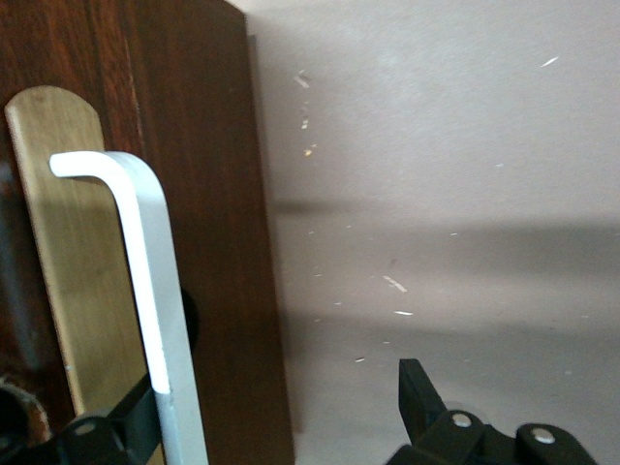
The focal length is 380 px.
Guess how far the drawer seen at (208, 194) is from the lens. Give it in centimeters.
20.0 cm
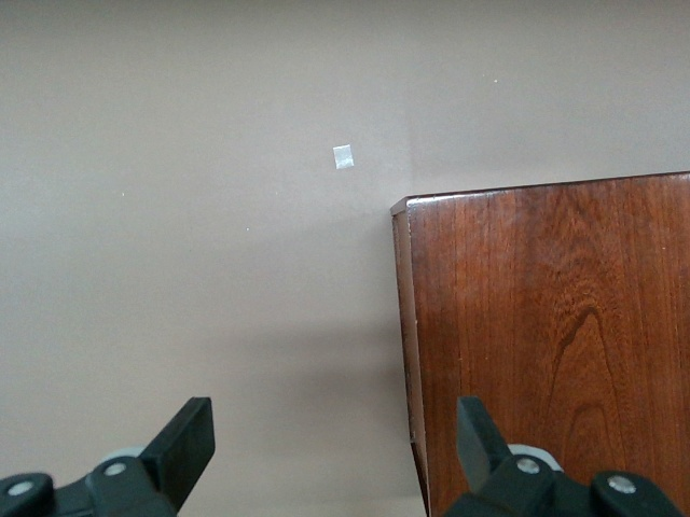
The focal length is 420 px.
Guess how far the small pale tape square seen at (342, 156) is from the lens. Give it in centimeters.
57.6 cm
